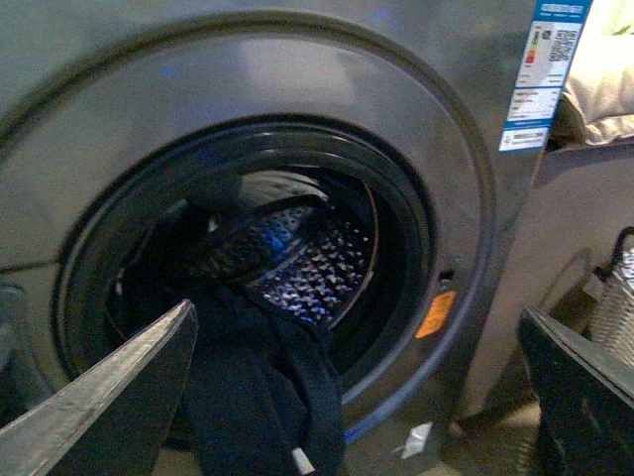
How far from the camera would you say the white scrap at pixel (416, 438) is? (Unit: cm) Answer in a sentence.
The range from the camera to the white scrap at pixel (416, 438) is 62.6 cm.
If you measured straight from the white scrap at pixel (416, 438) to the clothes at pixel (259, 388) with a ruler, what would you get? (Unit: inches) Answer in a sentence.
The actual distance between the white scrap at pixel (416, 438) and the clothes at pixel (259, 388) is close to 13.0 in.
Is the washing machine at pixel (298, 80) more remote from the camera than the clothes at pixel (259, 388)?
No
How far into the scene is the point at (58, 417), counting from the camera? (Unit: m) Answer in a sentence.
The point at (58, 417) appears at a camera distance of 0.061 m.
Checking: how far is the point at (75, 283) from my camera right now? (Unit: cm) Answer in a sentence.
From the viewpoint of this photo, the point at (75, 283) is 28.3 cm away.
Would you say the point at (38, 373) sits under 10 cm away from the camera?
No
